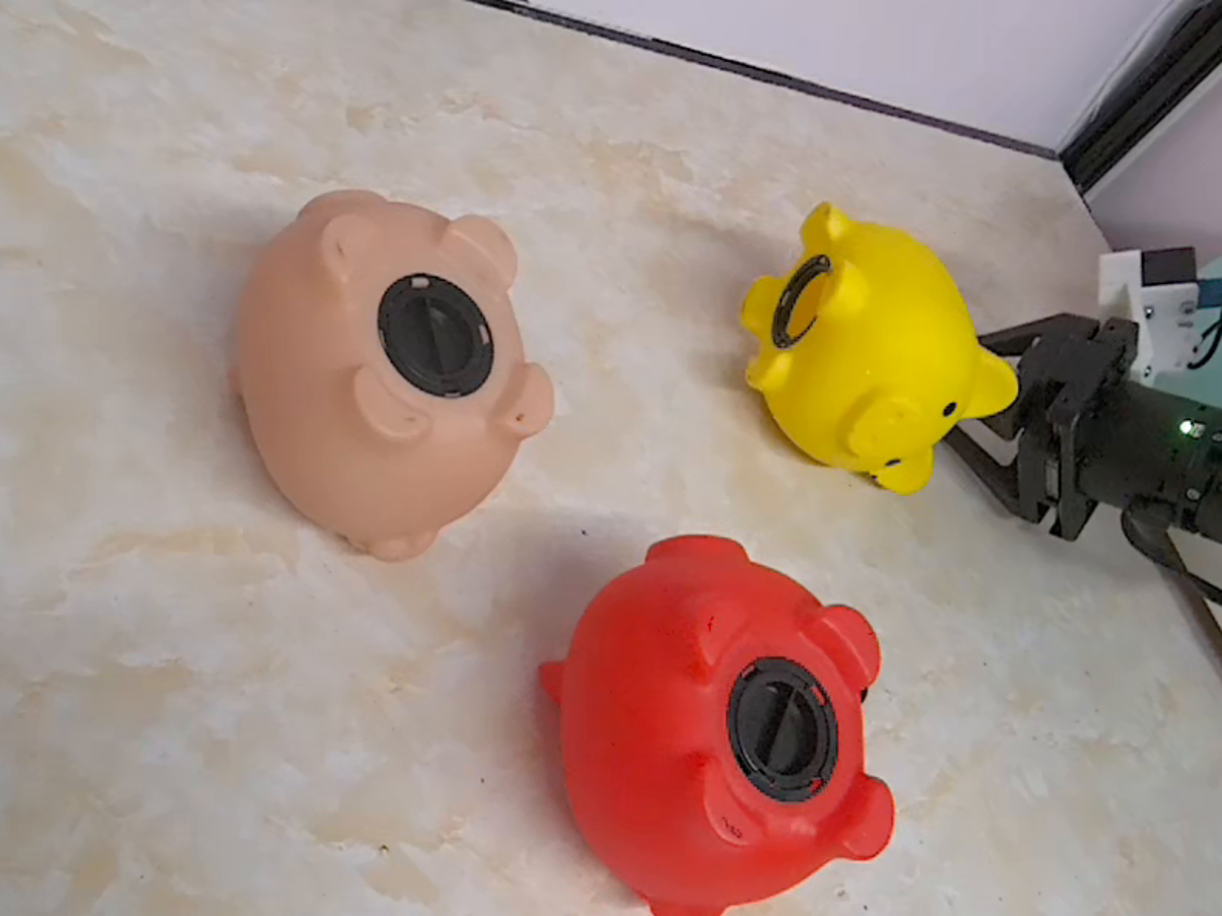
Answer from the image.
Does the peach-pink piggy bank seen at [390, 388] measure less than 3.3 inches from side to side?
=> Nope.
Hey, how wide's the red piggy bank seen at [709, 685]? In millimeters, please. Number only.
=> 103
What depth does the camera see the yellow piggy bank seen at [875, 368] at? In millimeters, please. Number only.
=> 465
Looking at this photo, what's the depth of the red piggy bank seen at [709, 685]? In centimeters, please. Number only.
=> 32.1
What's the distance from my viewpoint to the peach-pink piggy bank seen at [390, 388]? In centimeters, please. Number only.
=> 33.3
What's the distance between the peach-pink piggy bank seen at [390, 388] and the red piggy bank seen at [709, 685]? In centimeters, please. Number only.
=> 13.4
